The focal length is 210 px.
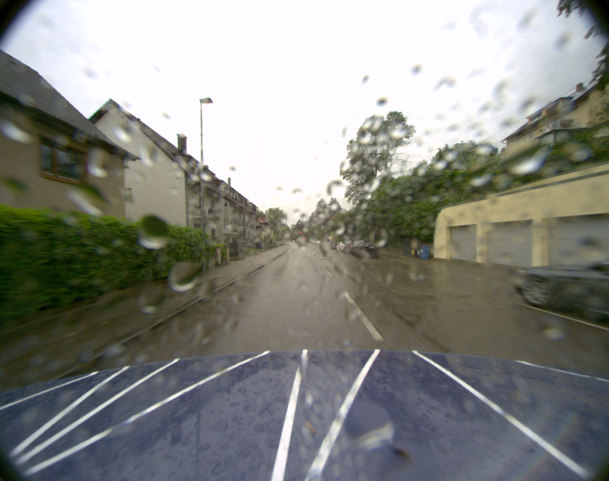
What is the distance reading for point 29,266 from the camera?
394cm

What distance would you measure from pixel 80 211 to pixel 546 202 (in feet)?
65.7

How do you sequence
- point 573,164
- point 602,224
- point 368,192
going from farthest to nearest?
point 368,192 → point 573,164 → point 602,224

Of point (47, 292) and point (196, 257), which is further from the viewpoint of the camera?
point (196, 257)

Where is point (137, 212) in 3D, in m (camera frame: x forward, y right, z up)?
(17.64, -13.86, 2.47)

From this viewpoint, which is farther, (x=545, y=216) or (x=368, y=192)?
(x=368, y=192)

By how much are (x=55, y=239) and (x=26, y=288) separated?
1059 mm

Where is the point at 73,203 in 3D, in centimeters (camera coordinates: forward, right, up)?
(909, -987, 167)

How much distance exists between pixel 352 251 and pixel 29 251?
71.5 feet

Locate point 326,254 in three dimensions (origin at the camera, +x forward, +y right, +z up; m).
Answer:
(23.77, 2.37, -1.28)

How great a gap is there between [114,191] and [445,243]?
804 inches

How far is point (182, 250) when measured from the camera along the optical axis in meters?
8.51

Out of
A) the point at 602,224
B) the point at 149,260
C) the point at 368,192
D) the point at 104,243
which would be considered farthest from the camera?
the point at 368,192

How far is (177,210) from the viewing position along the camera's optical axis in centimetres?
1772

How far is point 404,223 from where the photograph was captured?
64.9 ft

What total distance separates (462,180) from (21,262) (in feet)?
77.2

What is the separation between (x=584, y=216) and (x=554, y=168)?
11009 mm

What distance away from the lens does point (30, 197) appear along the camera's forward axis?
768 cm

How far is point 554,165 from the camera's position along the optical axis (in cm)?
1495

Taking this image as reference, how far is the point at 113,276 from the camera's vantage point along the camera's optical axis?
19.0 ft

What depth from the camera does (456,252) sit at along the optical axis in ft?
47.9

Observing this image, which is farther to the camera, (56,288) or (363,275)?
(363,275)

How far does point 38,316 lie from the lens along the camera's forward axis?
419cm
